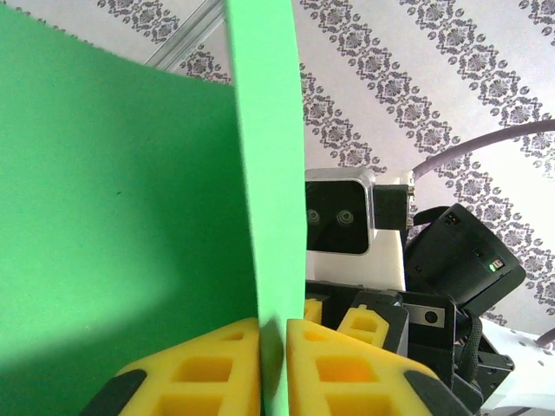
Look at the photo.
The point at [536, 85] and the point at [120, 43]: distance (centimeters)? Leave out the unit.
75.5
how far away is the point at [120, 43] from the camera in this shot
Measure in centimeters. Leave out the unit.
63.7
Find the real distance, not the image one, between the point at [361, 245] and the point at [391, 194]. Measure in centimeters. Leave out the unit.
3.2
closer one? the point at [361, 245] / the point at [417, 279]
point at [361, 245]
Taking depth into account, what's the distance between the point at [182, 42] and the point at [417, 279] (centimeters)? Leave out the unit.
69.2
